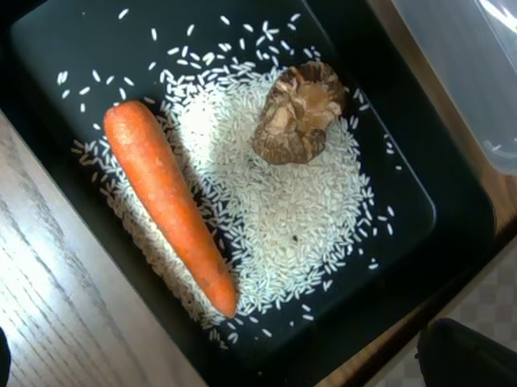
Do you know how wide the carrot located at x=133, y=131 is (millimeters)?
23 mm
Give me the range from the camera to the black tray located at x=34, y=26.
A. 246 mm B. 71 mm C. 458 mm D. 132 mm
A
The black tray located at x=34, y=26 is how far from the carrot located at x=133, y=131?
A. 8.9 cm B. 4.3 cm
A
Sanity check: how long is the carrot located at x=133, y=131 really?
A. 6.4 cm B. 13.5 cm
B
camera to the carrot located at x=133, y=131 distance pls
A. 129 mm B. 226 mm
B
